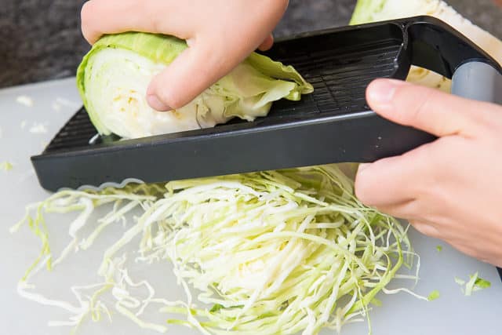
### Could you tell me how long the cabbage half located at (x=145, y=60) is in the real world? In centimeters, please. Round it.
14

